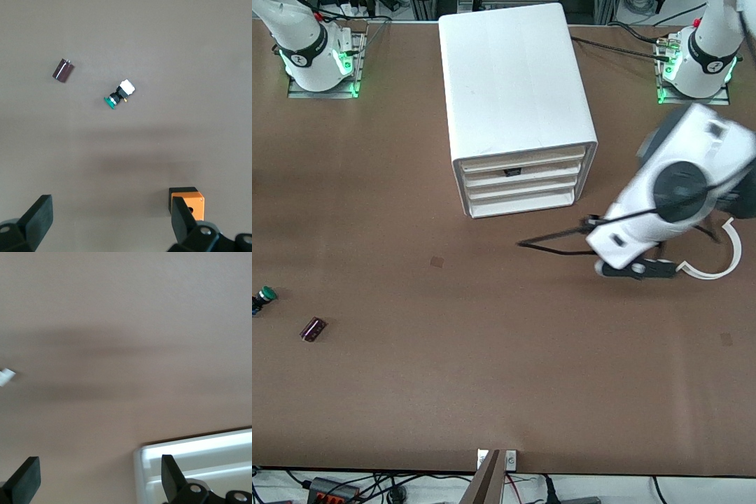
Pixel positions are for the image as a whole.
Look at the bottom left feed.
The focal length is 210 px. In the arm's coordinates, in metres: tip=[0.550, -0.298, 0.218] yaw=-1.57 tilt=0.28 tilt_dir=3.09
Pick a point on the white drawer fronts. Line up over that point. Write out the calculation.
White drawer fronts: pixel (208, 456)
Spot straight below the gripper: (110, 370)
Gap right in the picture ≈ 0.193 m
Gap up in the picture ≈ -0.177 m
Picture right, in the arm's axes = (cos(yaw), sin(yaw)) = (cos(-1.57), sin(-1.57)) = (0.001, -1.000)
Picture up, in the arm's axes = (-sin(yaw), cos(yaw)) = (1.000, 0.001)
Move = gap right · picture right + gap up · picture up = 0.193 · (0.001, -1.000) + (-0.177) · (1.000, 0.001) = (-0.177, -0.193) m
Target = tip + move = (0.550, -0.298) + (-0.177, -0.193) = (0.373, -0.491) m
Distance to move = √((-0.177)² + (-0.193)²) = 0.262 m
Lined up before moving (within 0.02 m)? 0.262 ≥ 0.02, so no
